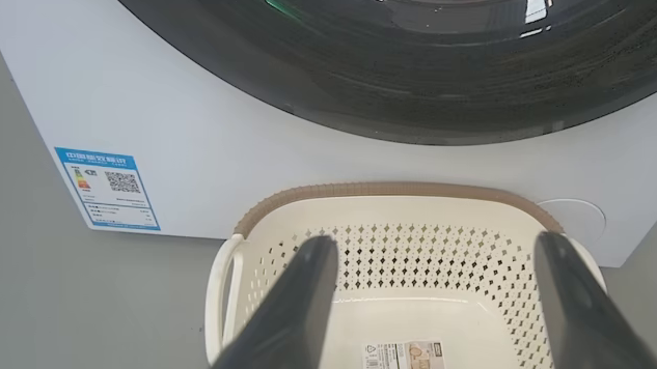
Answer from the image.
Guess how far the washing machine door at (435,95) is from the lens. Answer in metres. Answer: 0.355 m
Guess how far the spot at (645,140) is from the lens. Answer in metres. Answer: 0.405 m
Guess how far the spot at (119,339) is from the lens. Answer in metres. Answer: 0.521 m
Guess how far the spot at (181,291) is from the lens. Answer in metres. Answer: 0.558 m
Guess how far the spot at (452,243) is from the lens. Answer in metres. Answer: 0.507 m
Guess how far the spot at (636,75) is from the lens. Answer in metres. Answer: 0.304 m
